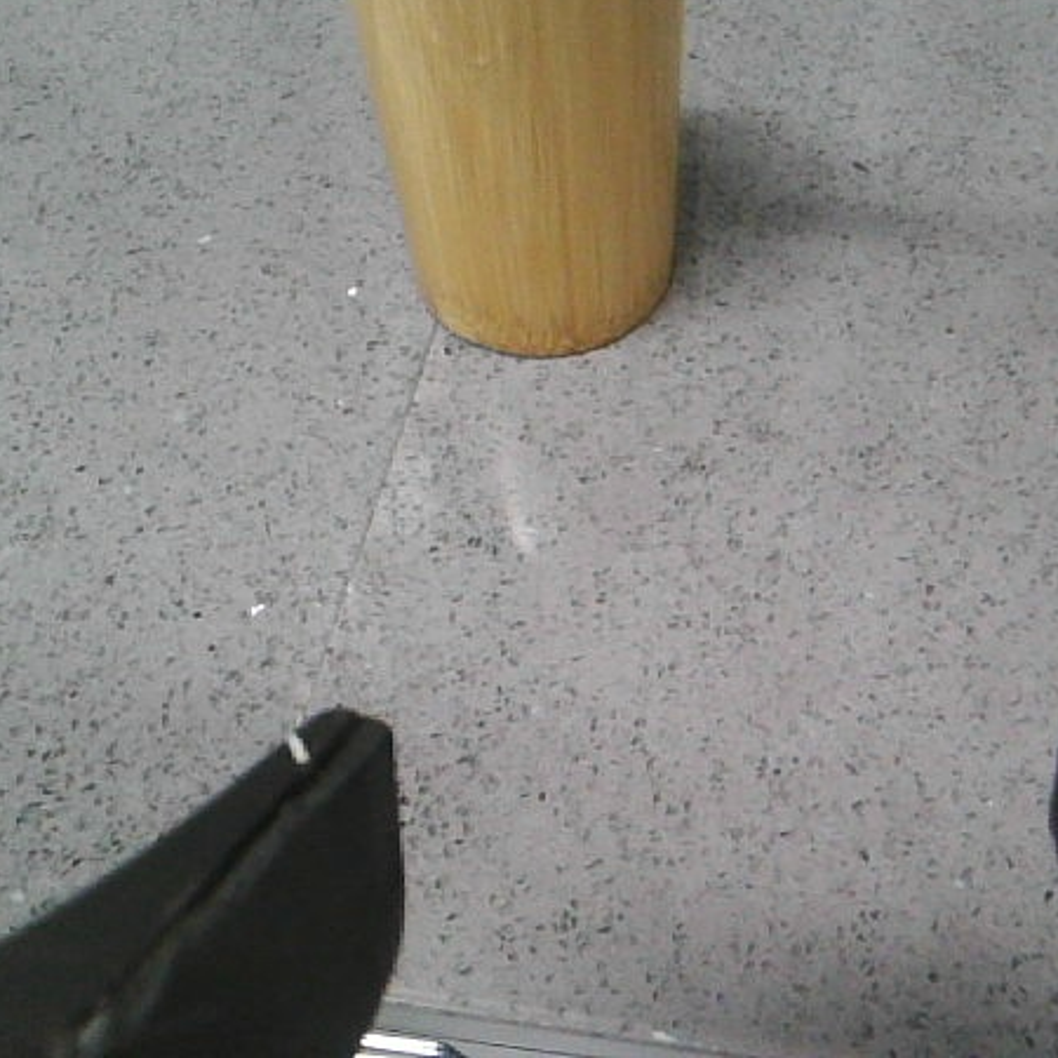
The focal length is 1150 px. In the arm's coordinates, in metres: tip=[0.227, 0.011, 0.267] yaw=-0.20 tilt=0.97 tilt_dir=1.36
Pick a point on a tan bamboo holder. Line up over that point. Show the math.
Tan bamboo holder: at (520, 48)
Going straight down, the gripper lands at: (719, 1050)
Offset right in the image ≈ -0.041 m
Offset up in the image ≈ 0.181 m
Image right, in the arm's axes = (cos(yaw), sin(yaw)) = (cos(-0.20), sin(-0.20)) = (0.980, -0.199)
Image up, in the arm's axes = (-sin(yaw), cos(yaw)) = (0.199, 0.980)
Move = offset right × image right + offset up × image up = -0.041 × (0.980, -0.199) + 0.181 × (0.199, 0.980) = (-0.004, 0.186) m
New position = tip + move = (0.227, 0.011) + (-0.004, 0.186) = (0.223, 0.197) m
Distance to move = √((-0.004)² + 0.186²) = 0.186 m
Lined up to begin with (within 0.02 m)? 0.186 ≥ 0.02, so no
